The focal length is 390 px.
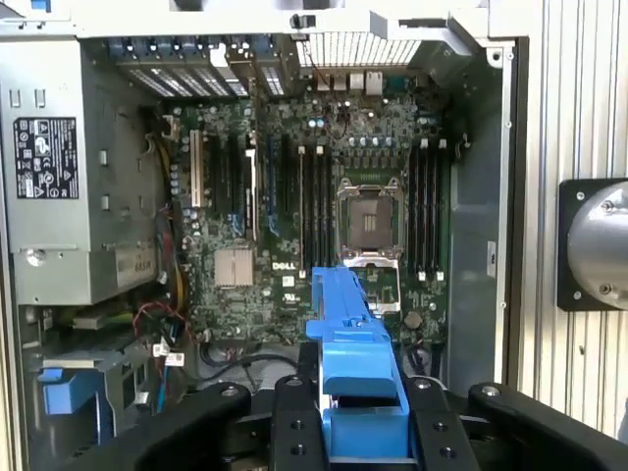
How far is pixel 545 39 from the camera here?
445 mm

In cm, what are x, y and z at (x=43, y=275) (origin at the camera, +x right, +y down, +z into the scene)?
(-22.3, 3.1, 31.2)

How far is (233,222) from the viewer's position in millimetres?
437

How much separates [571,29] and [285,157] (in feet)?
1.199

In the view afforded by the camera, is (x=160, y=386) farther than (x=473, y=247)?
Yes

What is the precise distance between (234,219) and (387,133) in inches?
7.87

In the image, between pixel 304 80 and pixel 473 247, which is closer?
pixel 473 247

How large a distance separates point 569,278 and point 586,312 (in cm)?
5.4

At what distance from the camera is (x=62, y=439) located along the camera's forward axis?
0.372 meters

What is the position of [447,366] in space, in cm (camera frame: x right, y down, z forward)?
(15.7, 15.3, 45.6)

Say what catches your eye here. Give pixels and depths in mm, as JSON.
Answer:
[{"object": "motherboard", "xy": [324, 196], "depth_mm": 445}, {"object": "bare processor socket", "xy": [368, 221], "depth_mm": 447}]

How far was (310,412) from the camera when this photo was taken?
3.51 inches

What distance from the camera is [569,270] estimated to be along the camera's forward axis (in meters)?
0.464

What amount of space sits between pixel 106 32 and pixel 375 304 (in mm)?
361

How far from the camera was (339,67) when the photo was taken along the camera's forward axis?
0.391 metres

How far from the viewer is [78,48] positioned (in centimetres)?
29.4

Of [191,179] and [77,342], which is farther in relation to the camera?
[191,179]

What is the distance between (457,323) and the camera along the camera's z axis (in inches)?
16.57
